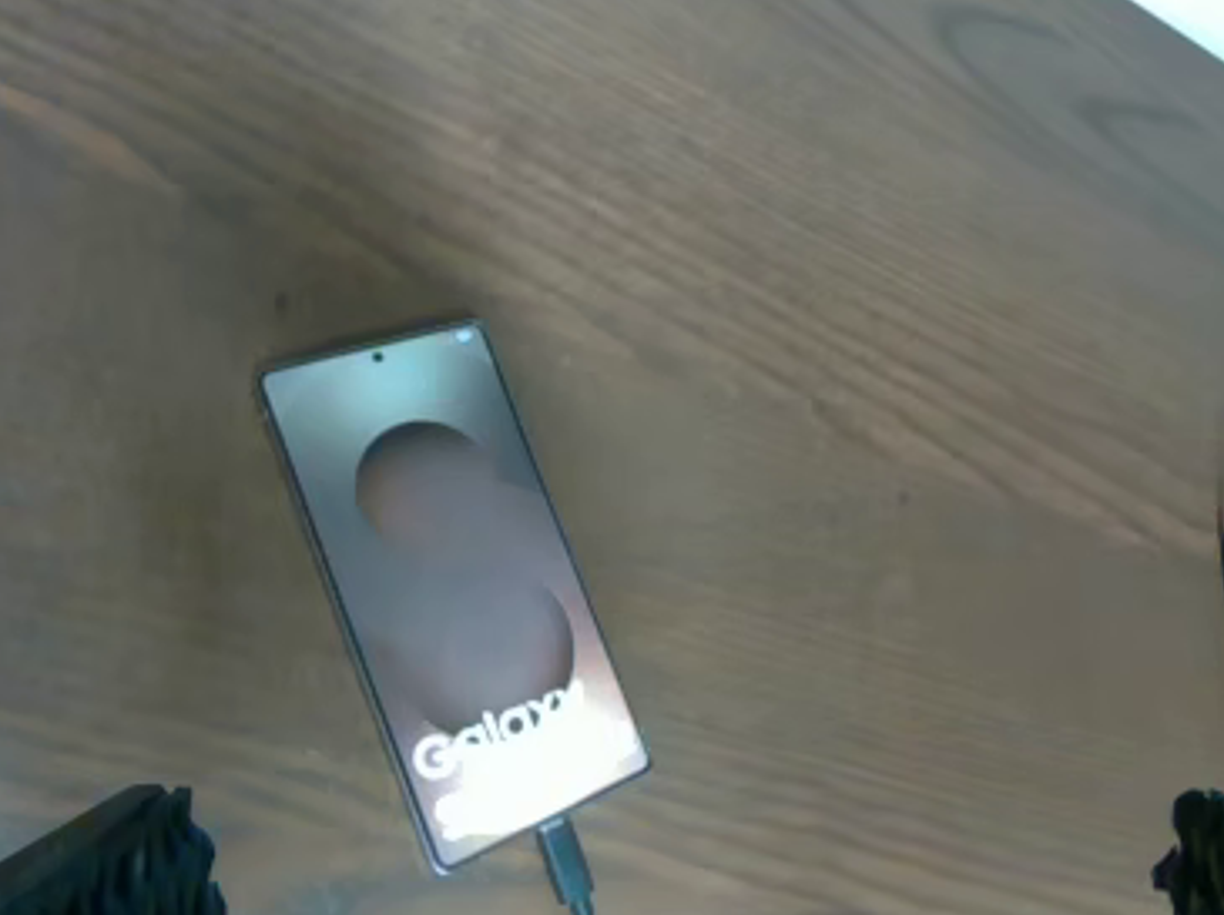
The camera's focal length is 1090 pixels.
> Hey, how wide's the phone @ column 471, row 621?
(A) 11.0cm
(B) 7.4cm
(B)
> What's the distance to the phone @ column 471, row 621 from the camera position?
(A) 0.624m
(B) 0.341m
(B)
